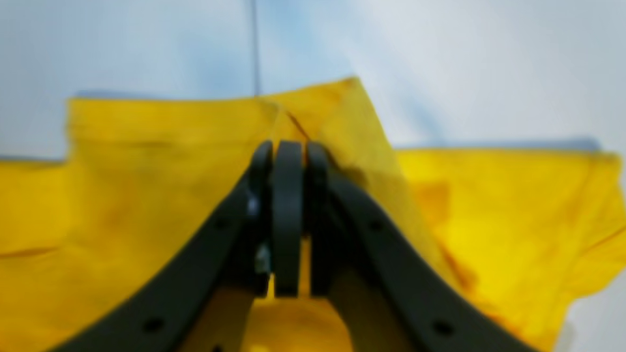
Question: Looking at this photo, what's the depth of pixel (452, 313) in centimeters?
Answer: 6.1 centimetres

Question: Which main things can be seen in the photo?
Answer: Yellow cloth, black gripper, pale surface

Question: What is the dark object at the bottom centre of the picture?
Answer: It is the black gripper, with its parts converging towards the middle of the picture.

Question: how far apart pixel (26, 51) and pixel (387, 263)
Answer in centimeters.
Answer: 21.0 centimetres

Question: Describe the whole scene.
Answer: A piece of yellow fabric lies folded and creased on a pale, bluish-white surface with a thin dark line running across it. A black gripper reaches in from the bottom edge, over the fabric. The picture is rather blurry.

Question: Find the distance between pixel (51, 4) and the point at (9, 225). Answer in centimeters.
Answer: 10.9 centimetres

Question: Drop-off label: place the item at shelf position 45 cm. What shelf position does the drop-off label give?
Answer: 45 cm

